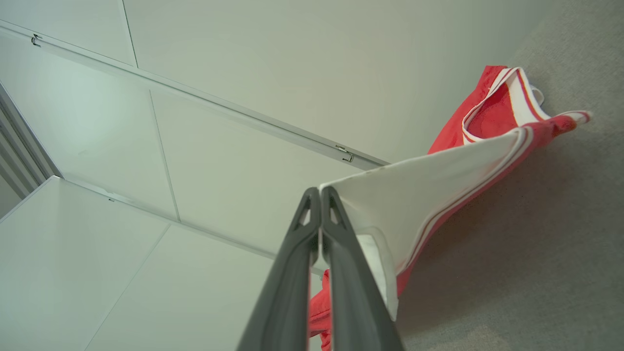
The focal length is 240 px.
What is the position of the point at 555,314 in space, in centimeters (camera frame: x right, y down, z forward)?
(17.4, 10.0, 16.3)

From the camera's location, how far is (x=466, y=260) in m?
0.256

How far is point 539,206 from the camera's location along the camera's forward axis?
19.8 centimetres

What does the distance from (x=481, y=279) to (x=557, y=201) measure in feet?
0.321

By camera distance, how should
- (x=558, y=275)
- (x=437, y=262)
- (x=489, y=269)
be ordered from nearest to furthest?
(x=558, y=275) → (x=489, y=269) → (x=437, y=262)

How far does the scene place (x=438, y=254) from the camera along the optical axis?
0.302m

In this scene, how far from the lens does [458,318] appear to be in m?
0.241

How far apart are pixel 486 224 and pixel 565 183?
0.080 m

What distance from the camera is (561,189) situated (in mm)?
185

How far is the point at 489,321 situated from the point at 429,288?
0.089 metres

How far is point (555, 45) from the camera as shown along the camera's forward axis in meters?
0.237

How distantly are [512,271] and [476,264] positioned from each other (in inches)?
1.58

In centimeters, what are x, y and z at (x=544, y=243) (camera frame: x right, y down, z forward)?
(18.5, 5.5, 18.5)

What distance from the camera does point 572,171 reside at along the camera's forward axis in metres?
0.181

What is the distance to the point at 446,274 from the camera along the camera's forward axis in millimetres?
278

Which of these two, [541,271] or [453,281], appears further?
[453,281]

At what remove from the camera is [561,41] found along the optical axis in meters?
0.230

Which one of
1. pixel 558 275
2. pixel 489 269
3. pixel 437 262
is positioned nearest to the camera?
pixel 558 275

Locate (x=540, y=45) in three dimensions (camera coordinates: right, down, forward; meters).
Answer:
(0.256, -0.145, 0.257)

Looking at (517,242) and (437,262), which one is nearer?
(517,242)

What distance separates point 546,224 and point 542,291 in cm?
5.3

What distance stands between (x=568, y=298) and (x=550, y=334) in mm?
30
